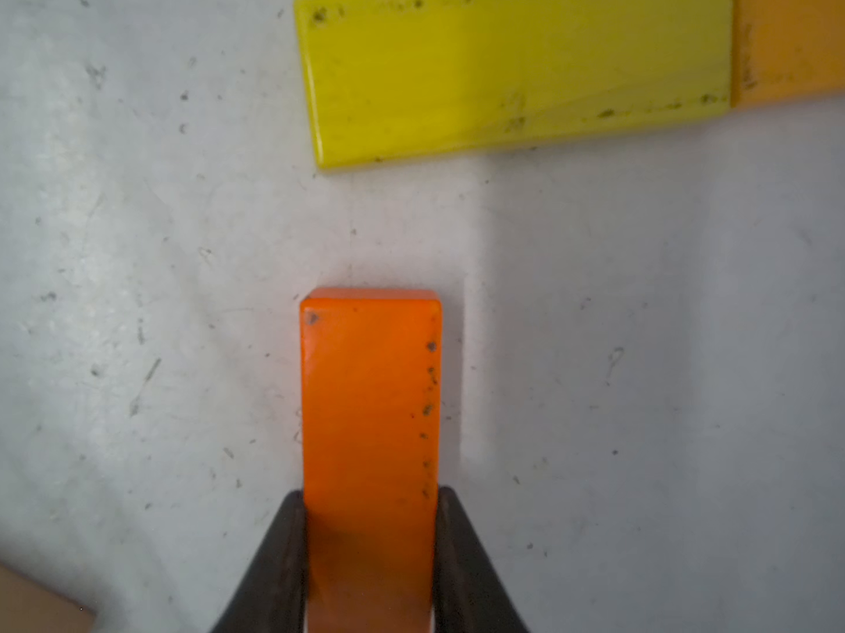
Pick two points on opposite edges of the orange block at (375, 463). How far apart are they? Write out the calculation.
Physical span ≈ 2.8 cm
Edges: (303, 463), (437, 463)
Apparent span = 437 - 303 = 134 px
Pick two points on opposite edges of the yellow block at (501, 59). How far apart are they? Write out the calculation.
Physical span ≈ 8.7 cm
Edges: (305, 81), (730, 34)
Apparent span = √((730 - 305)² + (81 - 34)²) = 428 px
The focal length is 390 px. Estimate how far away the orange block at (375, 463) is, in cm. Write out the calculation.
Depth = focal length · physical span / apparent span = 390 · 2.8 / 134 = 8.1 cm
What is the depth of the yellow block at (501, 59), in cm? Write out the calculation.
Depth = focal length · physical span / apparent span = 390 · 8.7 / 428 = 7.9 cm
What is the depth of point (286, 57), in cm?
8.2
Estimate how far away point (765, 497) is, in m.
0.12
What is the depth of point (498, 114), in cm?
7.6
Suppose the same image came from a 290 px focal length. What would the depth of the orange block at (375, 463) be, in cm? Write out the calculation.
Depth = focal length · physical span / apparent span = 290 · 2.8 / 134 = 6.1 cm
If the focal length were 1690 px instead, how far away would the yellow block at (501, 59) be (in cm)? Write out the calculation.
Depth = focal length · physical span / apparent span = 1690 · 8.7 / 428 = 34.4 cm
